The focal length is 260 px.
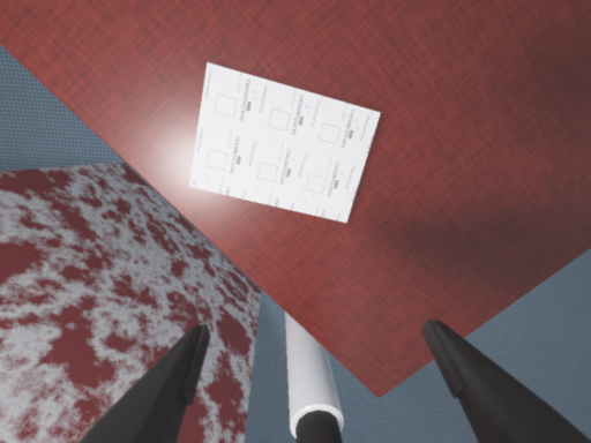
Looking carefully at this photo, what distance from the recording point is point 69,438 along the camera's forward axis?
0.39 m

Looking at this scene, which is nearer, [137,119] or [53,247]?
[137,119]

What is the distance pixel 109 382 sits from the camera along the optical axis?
47.7cm

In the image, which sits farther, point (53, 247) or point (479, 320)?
point (53, 247)

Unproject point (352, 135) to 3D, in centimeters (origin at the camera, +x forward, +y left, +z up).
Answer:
(31.7, -6.9, 10.4)

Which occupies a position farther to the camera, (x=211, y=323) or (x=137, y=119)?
(x=211, y=323)

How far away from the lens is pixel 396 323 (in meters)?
0.41

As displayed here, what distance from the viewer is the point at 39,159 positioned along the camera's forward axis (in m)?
1.05

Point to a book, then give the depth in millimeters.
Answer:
(279, 144), 314 millimeters

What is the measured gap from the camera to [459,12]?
304 millimetres

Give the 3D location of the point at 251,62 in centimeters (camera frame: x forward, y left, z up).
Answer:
(30.5, 5.2, 18.4)

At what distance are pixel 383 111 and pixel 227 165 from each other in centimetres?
20.5

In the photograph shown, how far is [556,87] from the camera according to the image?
1.096 ft

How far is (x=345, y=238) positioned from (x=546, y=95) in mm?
314

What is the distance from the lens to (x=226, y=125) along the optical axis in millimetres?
305

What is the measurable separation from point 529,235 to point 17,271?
86.6cm

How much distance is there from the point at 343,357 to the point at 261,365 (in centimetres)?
112.5

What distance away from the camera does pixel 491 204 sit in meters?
0.37
